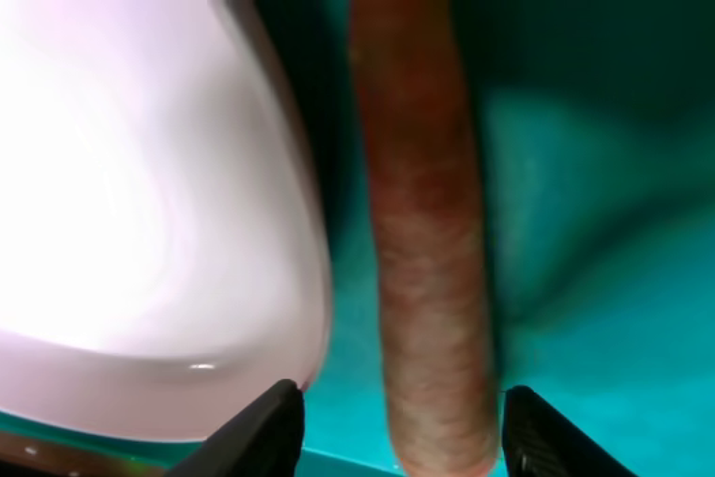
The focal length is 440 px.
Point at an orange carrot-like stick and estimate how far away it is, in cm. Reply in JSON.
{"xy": [424, 273], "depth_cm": 7.1}
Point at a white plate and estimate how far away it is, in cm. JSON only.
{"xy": [130, 205], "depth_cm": 10.1}
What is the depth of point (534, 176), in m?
0.08
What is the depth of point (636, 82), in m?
0.07
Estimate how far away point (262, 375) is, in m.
0.12
